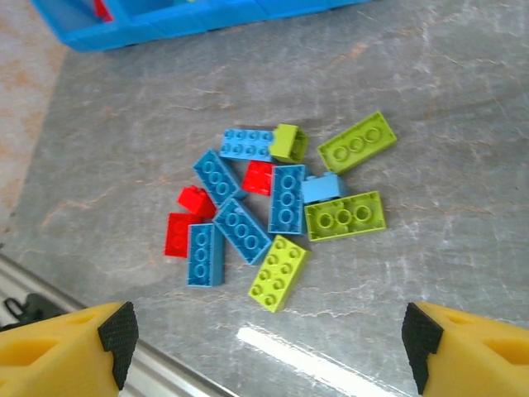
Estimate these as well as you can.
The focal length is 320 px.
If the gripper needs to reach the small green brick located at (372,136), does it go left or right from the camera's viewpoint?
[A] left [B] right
B
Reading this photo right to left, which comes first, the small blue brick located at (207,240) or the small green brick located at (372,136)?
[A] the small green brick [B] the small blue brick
A
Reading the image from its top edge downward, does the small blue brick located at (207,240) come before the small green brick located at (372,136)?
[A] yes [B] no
B
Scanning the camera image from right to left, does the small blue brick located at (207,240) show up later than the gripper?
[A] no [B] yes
B
